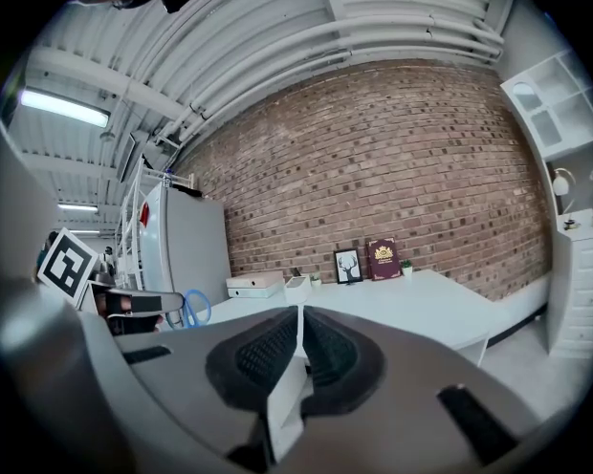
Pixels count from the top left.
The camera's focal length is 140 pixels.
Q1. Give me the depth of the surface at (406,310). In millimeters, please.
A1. 377 mm or so.

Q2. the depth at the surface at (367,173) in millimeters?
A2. The depth is 823 mm.

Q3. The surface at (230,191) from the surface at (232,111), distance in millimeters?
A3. Roughly 1051 mm in a straight line.

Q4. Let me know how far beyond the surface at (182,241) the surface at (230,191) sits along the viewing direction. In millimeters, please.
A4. 452 mm, approximately.

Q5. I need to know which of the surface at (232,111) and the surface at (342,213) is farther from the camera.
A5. Farther: the surface at (232,111)

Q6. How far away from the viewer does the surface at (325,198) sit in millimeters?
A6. 928 mm.

